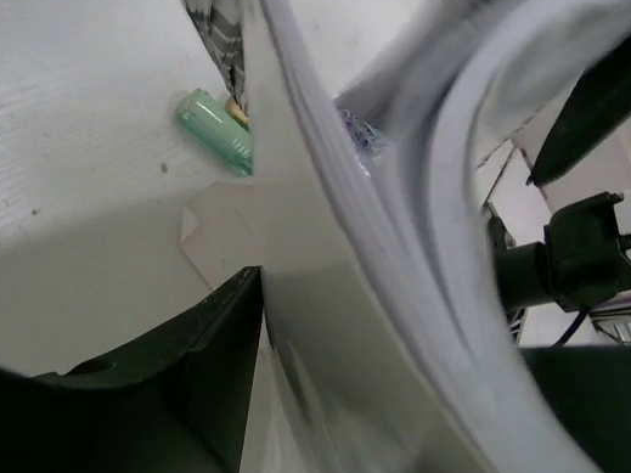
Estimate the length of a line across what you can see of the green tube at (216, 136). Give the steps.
True span: about 2.3 cm
Edge pixels: (208, 147), (232, 118)
Span in pixels = sqrt((232 - 208)^2 + (147 - 118)^2) = 38 px
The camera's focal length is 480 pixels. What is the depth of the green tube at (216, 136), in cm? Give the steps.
Distance = focal length * true span / span in pixels = 480 * 2.3 / 38 = 29.1 cm
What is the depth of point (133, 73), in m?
0.260
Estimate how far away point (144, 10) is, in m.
0.278
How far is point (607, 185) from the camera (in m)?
0.700
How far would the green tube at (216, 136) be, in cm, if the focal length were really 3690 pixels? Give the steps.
Distance = focal length * true span / span in pixels = 3690 * 2.3 / 38 = 223.3 cm
